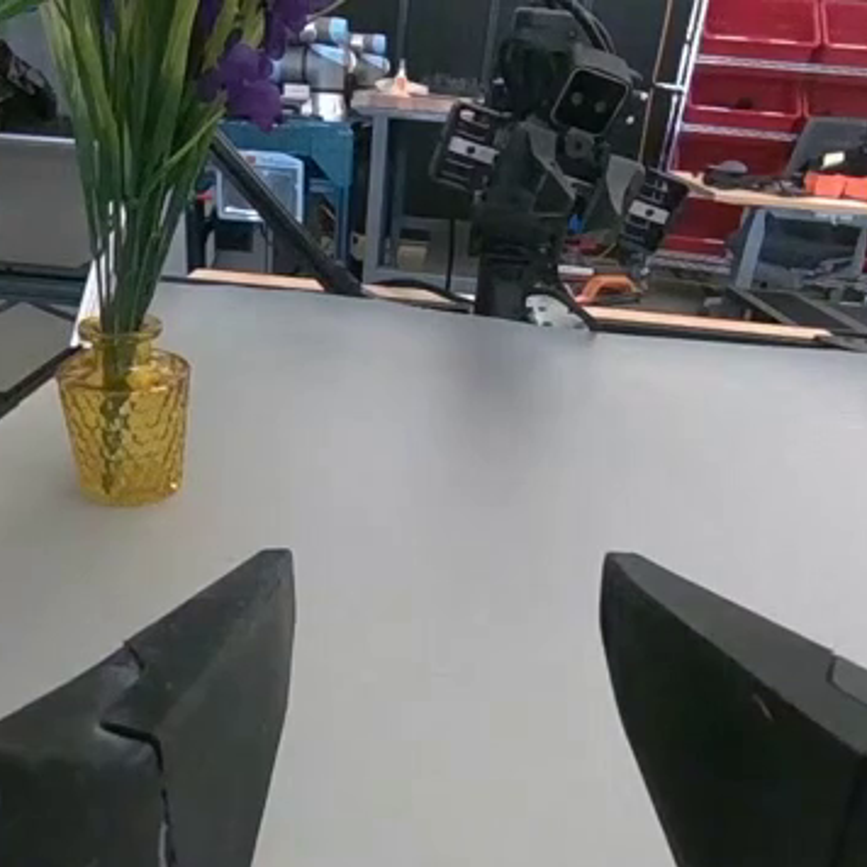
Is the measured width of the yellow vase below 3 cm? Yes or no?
No.

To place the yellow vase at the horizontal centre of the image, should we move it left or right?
right

